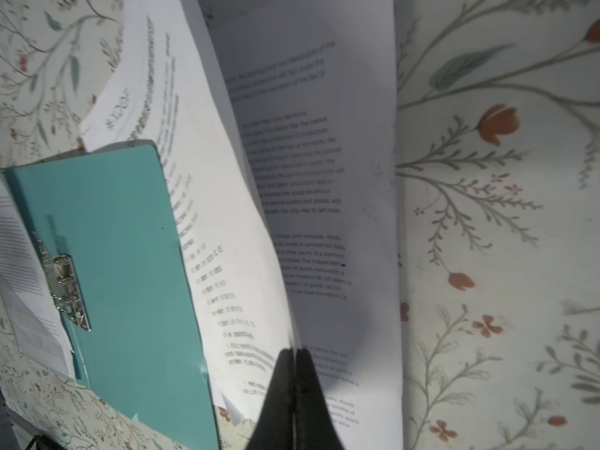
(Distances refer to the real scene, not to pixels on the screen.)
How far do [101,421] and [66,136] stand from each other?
1.335 feet

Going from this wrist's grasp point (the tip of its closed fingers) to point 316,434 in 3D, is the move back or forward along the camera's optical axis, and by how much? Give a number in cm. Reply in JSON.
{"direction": "back", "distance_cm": 3.6}

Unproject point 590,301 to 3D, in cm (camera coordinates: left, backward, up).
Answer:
(-13.2, -11.8, -3.2)

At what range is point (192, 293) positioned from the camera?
0.227 meters

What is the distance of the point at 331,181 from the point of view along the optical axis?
152 mm

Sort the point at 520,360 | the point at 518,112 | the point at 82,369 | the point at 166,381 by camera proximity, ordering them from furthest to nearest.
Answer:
the point at 82,369, the point at 166,381, the point at 520,360, the point at 518,112

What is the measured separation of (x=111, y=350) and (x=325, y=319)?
30.3cm

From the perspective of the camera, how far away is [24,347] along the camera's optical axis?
1.497ft

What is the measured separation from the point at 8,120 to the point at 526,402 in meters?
0.538

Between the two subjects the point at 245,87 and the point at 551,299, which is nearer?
the point at 551,299

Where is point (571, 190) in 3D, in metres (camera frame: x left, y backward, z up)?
(-0.117, -0.111, 0.014)

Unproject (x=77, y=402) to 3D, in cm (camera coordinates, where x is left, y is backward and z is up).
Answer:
(37.3, -42.0, -27.8)

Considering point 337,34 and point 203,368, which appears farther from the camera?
point 203,368

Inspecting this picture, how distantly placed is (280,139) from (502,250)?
0.132 metres

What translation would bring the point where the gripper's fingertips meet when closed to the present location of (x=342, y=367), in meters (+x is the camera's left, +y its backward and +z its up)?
(-0.032, -0.085, -0.045)

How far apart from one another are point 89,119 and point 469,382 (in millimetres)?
355

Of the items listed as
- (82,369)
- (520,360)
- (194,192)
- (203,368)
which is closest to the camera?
(520,360)

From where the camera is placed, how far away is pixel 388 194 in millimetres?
141

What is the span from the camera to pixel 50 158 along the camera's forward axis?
0.275 m

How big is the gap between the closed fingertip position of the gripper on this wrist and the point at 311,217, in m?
0.087

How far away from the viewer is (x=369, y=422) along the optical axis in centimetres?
18.3

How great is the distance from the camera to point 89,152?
0.795 feet

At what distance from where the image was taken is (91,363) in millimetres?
350

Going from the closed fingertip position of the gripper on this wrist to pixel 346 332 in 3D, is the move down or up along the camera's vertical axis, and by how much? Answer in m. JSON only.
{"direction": "down", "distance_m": 0.020}

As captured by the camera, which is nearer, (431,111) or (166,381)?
(431,111)

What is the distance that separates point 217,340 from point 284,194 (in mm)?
144

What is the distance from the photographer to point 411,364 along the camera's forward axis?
161 millimetres
